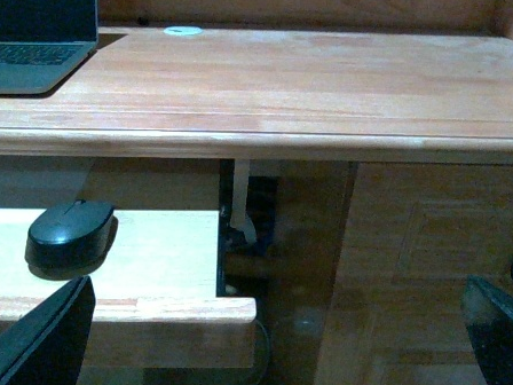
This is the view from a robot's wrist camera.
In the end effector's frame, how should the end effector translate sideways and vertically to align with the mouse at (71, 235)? left: 128 millimeters; down: 133 millimeters
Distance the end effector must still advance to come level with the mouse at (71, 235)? 202 millimeters
